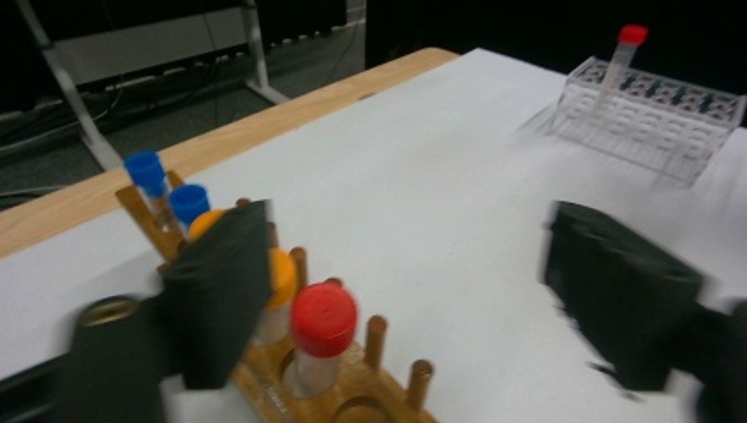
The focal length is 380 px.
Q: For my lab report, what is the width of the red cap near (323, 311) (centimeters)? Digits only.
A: 2.0
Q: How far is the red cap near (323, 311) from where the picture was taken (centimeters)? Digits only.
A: 11.7
